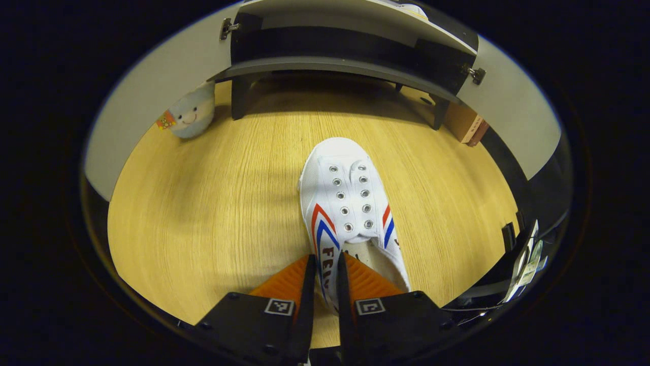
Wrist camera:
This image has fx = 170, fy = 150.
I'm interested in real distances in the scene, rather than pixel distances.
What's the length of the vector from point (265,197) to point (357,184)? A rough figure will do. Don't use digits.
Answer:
Eleven centimetres
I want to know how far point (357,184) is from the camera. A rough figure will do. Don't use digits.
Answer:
Sixteen centimetres
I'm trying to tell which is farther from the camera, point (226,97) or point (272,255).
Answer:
Point (226,97)
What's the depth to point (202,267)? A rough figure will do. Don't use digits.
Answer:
Twelve centimetres
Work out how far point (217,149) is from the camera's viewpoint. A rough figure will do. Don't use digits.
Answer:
Twenty-one centimetres
